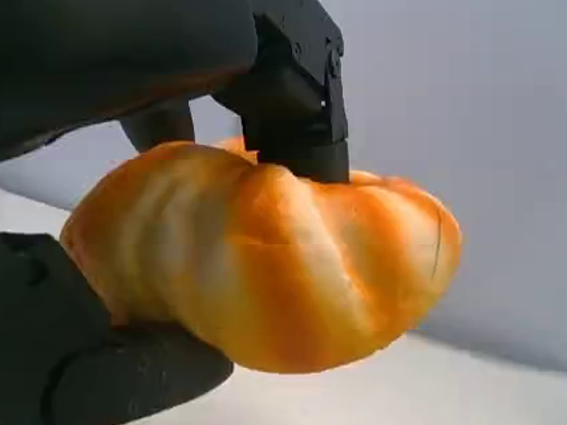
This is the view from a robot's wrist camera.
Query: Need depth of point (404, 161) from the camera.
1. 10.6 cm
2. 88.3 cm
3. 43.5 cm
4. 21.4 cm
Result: 3. 43.5 cm
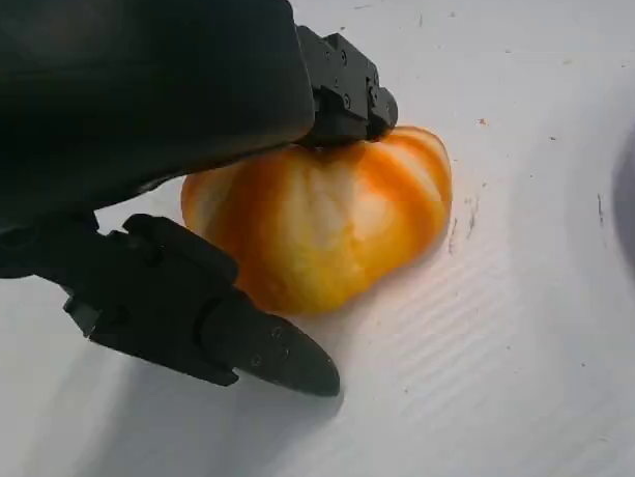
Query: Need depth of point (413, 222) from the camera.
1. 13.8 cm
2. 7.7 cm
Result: 1. 13.8 cm
